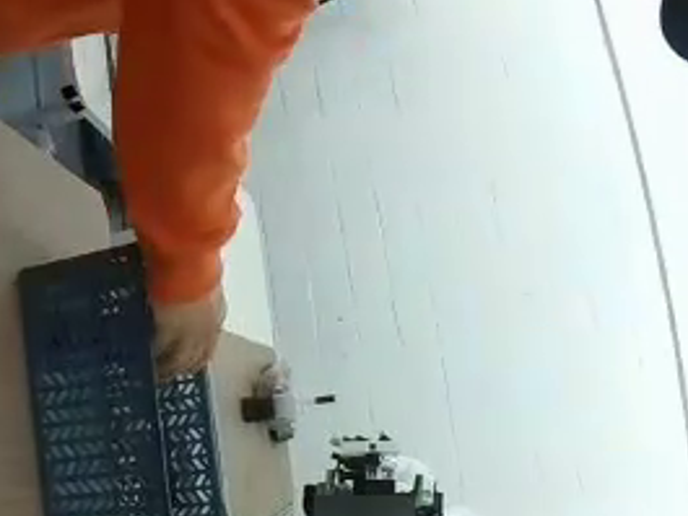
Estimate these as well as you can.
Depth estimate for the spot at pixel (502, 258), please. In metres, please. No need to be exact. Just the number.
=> 3.9
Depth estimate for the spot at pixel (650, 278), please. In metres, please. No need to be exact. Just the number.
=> 3.8
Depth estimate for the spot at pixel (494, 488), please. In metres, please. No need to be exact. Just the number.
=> 3.7
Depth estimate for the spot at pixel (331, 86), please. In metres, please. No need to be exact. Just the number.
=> 4.2
